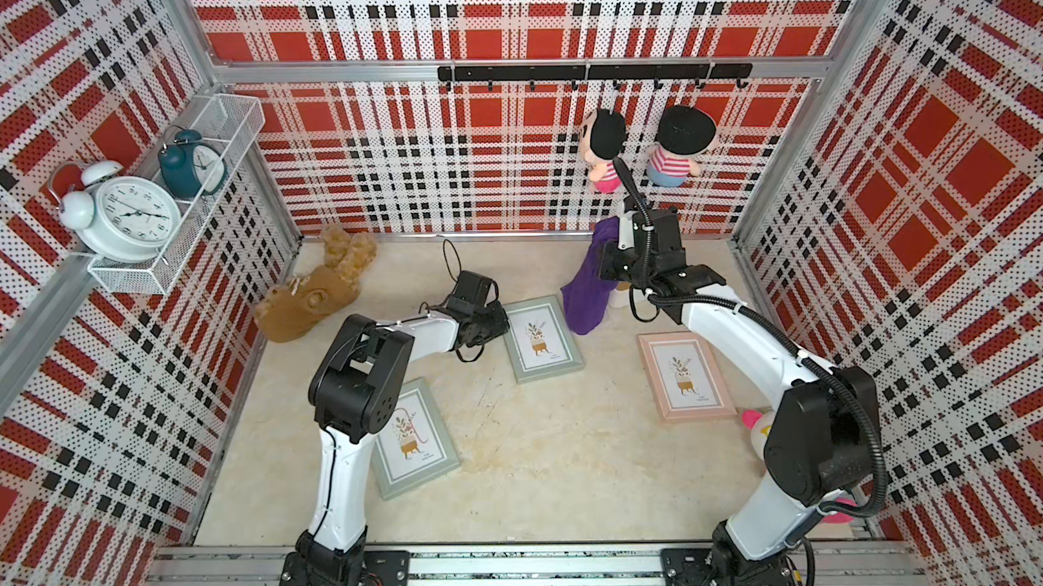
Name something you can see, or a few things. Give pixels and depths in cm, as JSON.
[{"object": "doll with blue clothes", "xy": [682, 131], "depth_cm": 93.9}, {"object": "brown plush toy", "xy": [287, 309], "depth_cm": 98.8}, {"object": "teal alarm clock", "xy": [191, 168], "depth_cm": 72.1}, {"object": "black hook rail", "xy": [697, 72], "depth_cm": 90.1}, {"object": "white wire shelf basket", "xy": [231, 123], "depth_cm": 92.1}]
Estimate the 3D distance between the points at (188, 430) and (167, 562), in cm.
21.2
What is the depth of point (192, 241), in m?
0.718
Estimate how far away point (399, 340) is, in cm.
58.4
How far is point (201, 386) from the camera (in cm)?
90.1
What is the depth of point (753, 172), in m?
1.136
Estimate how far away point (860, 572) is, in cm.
76.2
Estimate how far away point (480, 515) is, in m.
0.816
